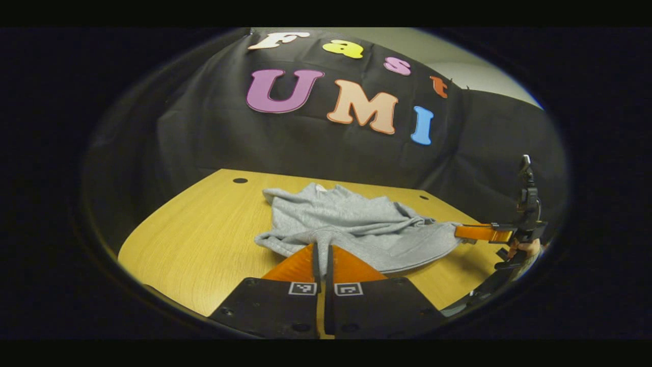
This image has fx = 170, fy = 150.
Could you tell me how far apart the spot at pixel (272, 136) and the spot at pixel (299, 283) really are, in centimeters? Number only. 72.1
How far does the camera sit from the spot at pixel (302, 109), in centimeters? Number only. 65.9
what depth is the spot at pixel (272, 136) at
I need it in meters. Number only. 0.677
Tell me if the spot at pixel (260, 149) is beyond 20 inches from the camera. yes
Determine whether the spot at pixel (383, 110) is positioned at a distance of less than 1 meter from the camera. yes
